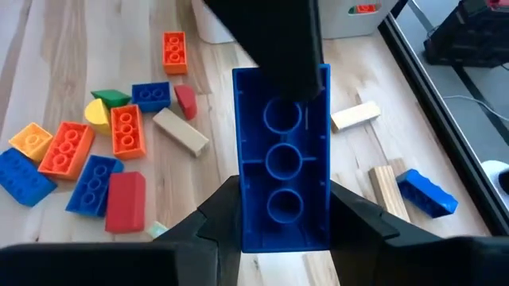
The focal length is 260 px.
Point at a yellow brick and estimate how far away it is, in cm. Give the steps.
Position in the image: (30, 141)
Edge pixels: (20, 132), (46, 150)
Apparent size = sqrt((46 - 20)**2 + (150 - 132)**2) = 32 px
Real size ~ 3.7 cm
Distance from the camera = focal length * real size / apparent size = 260 * 3.7 / 32 = 30.1 cm
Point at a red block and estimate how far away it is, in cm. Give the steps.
Position in the image: (126, 193)
Edge pixels: (124, 233), (126, 173)
Apparent size = sqrt((126 - 124)**2 + (233 - 173)**2) = 60 px
Real size ~ 6.2 cm
Distance from the camera = focal length * real size / apparent size = 260 * 6.2 / 60 = 26.9 cm
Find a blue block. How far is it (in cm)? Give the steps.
Position in the image: (283, 127)
Edge pixels: (238, 160), (329, 157)
Apparent size = sqrt((329 - 238)**2 + (160 - 157)**2) = 91 px
Real size ~ 3.0 cm
Distance from the camera = focal length * real size / apparent size = 260 * 3.0 / 91 = 8.6 cm
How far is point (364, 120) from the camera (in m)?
0.37
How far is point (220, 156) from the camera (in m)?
0.33
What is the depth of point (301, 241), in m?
0.09
